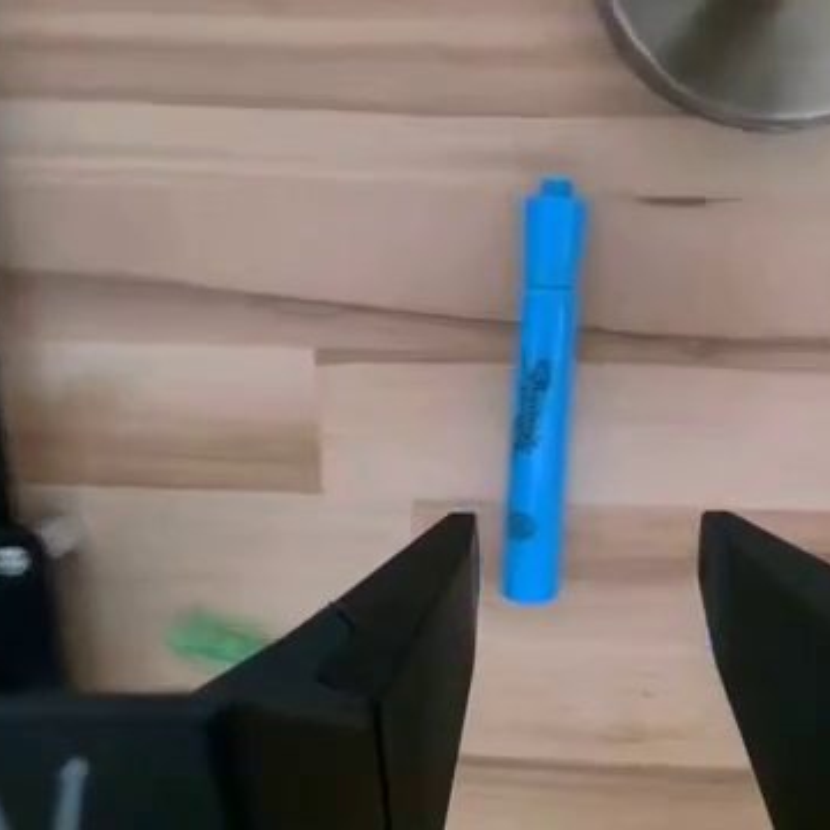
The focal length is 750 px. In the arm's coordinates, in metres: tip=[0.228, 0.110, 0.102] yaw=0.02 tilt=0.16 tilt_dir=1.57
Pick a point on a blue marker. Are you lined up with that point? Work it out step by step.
Blue marker: pixel (540, 395)
Spot straight below the gripper: (563, 422)
Gap right in the picture ~ -0.007 m
Gap up in the picture ~ 0.008 m
Picture right, in the arm's axes = (cos(yaw), sin(yaw)) = (cos(0.02), sin(0.02)) = (1.000, 0.020)
Picture up, in the arm's axes = (-sin(yaw), cos(yaw)) = (-0.020, 1.000)
Move = gap right * picture right + gap up * picture up = -0.007 * (1.000, 0.020) + 0.008 * (-0.020, 1.000) = (-0.007, 0.008) m
New position = tip + move = (0.228, 0.110) + (-0.007, 0.008) = (0.221, 0.118) m
Length of the move = sqrt((-0.007)**2 + 0.008**2) = 0.011 m
Lined up (within 0.02 m)? 0.011 < 0.02, so yes
